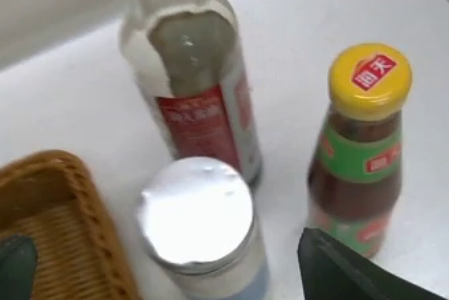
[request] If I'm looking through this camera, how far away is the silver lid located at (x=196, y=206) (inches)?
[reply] 9.6 in
